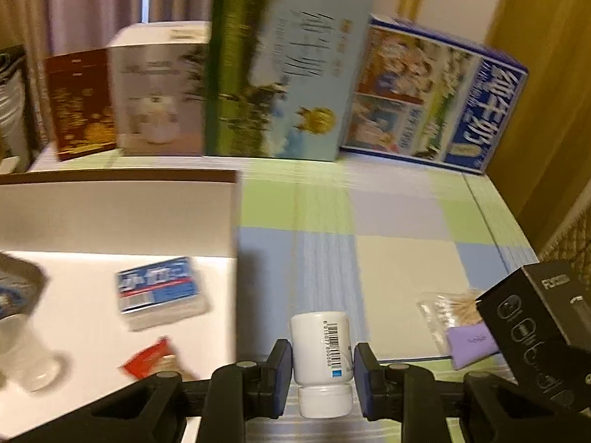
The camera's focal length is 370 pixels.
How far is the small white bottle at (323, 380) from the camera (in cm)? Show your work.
Real size ~ 4.5 cm
Edge pixels: (319, 311), (326, 419)
Apparent size = sqrt((326 - 319)**2 + (419 - 311)**2) = 108 px
Distance from the camera = focal length * real size / apparent size = 370 * 4.5 / 108 = 15.4 cm
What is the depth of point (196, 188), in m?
0.32
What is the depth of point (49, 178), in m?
0.27
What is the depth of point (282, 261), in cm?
41.0
